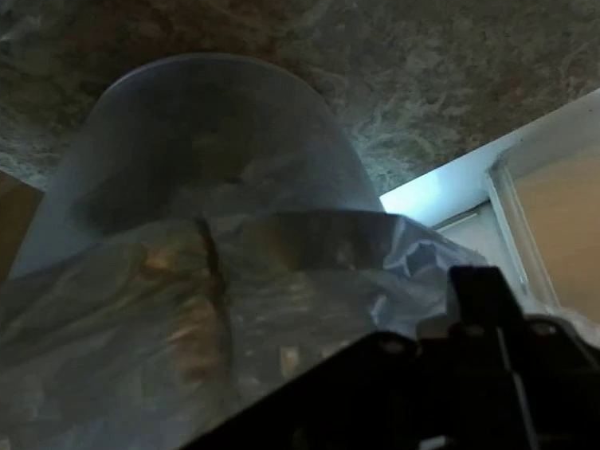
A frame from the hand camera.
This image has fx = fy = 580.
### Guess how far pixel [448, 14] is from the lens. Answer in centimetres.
32.8cm

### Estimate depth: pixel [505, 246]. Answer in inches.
19.1in

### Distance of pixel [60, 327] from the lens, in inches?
7.2in

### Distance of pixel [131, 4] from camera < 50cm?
yes

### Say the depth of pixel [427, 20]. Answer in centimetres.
33.0cm

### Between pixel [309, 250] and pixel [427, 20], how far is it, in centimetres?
20.3cm

